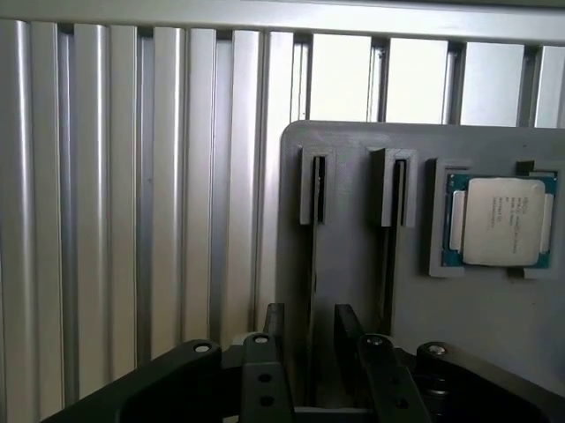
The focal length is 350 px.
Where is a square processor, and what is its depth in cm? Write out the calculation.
Location: (499, 216)
Edge pixels: (446, 219), (550, 222)
Apparent size = √((550 − 446)² + (222 − 219)²) = 104 px
Physical size ≈ 5.1 cm
Distance from the camera = focal length × physical size / apparent size = 350 × 5.1 / 104 = 17.2 cm
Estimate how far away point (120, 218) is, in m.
0.183
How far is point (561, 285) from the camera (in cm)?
18.0
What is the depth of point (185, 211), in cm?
18.3
